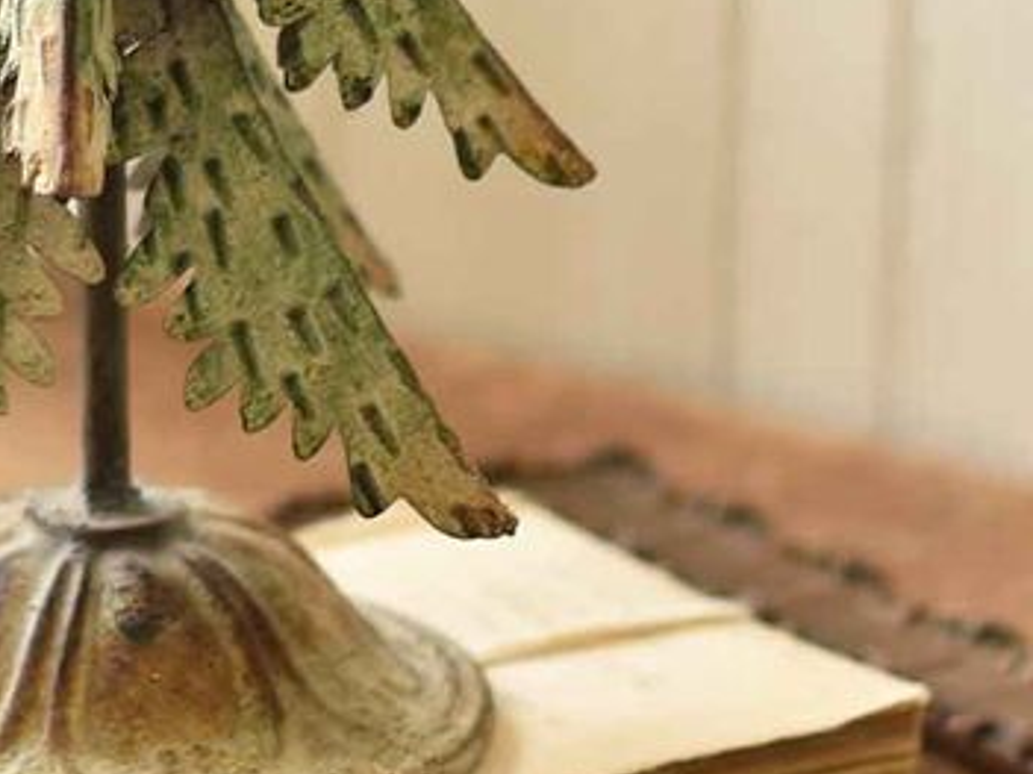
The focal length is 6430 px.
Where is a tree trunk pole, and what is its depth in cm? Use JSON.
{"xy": [110, 360], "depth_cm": 91.9}
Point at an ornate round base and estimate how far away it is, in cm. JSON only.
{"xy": [104, 693], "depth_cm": 89.6}
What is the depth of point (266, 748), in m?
0.90
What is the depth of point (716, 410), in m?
1.22
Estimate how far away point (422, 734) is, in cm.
91.3
